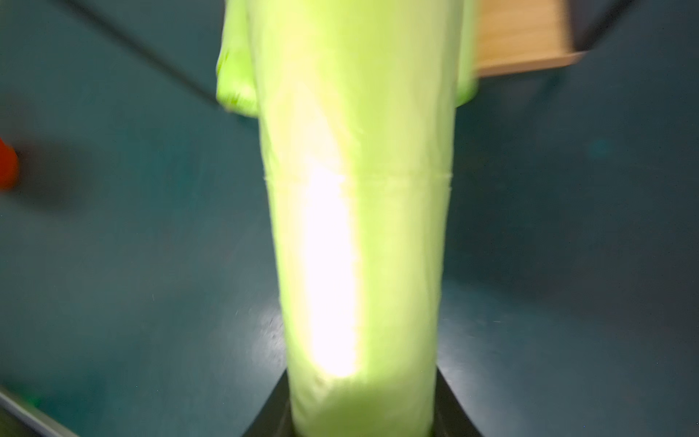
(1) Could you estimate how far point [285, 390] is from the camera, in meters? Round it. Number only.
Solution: 0.06
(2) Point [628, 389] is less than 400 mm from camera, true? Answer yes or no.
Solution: yes
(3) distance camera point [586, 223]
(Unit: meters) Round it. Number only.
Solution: 0.17
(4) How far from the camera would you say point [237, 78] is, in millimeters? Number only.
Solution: 180
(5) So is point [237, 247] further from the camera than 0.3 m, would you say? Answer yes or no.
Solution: no
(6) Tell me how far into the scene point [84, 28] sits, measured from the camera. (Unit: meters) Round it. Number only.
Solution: 0.30
